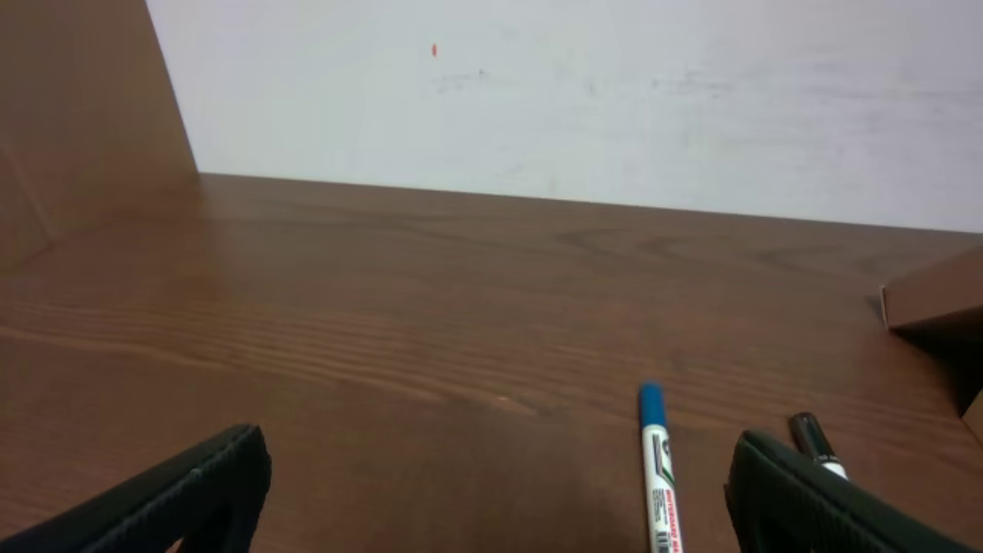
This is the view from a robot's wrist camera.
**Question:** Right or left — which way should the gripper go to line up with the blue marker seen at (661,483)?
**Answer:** right

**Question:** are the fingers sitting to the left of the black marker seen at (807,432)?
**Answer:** yes

